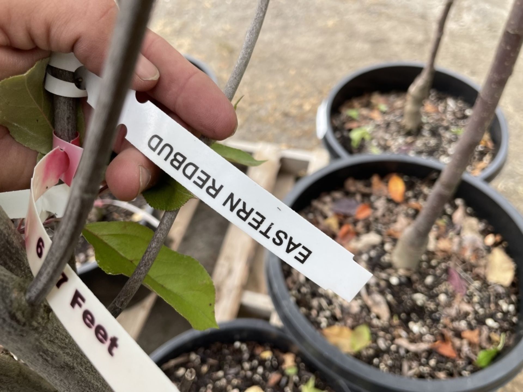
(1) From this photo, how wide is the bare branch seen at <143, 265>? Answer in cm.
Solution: 0.7 cm
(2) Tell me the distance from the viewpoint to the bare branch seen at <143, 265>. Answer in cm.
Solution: 33.6 cm
